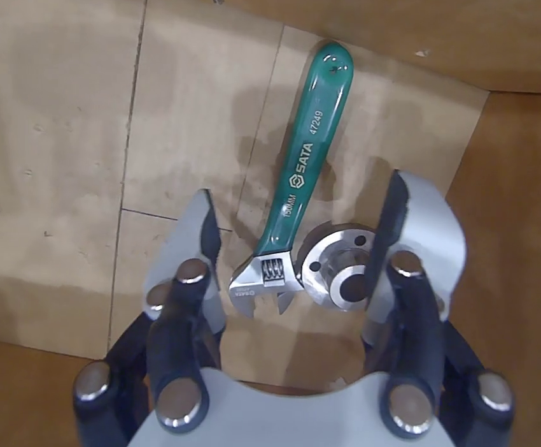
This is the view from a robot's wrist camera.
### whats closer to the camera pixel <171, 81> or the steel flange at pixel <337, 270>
pixel <171, 81>

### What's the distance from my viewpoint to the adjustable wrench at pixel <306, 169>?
~153 mm

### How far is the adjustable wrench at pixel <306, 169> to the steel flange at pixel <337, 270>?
~59 mm

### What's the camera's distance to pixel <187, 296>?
~86 mm

